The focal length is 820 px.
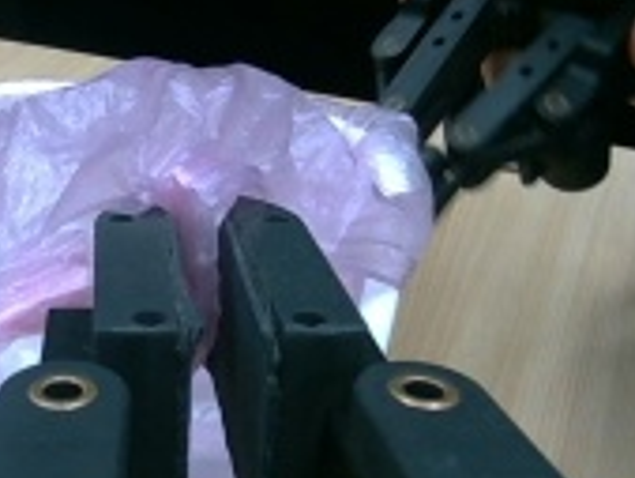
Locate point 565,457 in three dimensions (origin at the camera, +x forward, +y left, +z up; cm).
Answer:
(32.9, -8.9, -8.1)

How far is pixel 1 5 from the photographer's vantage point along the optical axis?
133.1 centimetres

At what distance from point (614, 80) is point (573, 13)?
22mm

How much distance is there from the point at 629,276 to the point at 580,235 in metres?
0.035

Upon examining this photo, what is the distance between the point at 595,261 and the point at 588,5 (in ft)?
0.699

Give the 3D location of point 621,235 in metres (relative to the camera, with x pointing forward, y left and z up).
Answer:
(0.453, -0.147, 0.001)

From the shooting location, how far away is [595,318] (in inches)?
15.67

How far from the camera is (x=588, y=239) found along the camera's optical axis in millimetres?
449

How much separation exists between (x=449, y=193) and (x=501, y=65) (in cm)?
5.4

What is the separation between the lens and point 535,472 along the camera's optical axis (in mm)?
67

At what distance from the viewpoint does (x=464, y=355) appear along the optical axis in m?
0.369

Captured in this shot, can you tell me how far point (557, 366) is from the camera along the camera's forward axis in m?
0.370

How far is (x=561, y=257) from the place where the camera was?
43.4cm

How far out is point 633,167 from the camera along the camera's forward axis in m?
0.510

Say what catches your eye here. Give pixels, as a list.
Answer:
- pink liner [84, 182]
